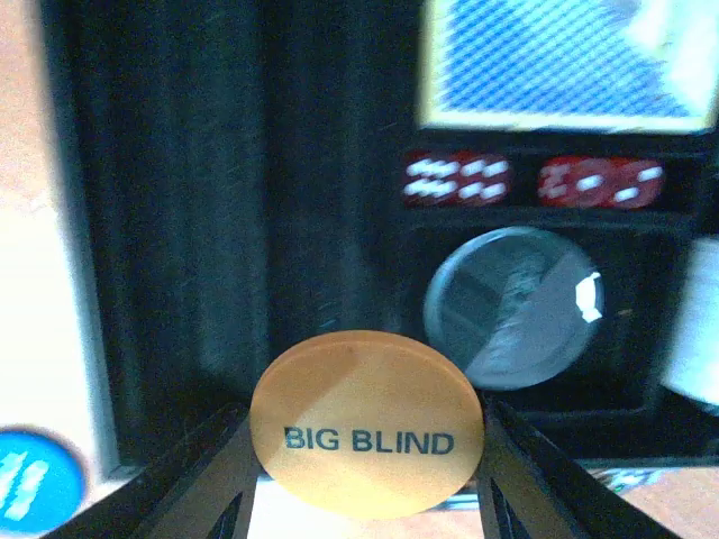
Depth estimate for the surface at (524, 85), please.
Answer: 0.126 meters.
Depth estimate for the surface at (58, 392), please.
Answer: 0.171 meters.
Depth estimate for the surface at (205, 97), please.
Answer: 0.140 meters.
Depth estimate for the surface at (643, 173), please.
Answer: 0.143 meters.
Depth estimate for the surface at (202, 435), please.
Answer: 0.073 meters.
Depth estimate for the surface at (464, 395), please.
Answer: 0.083 meters.
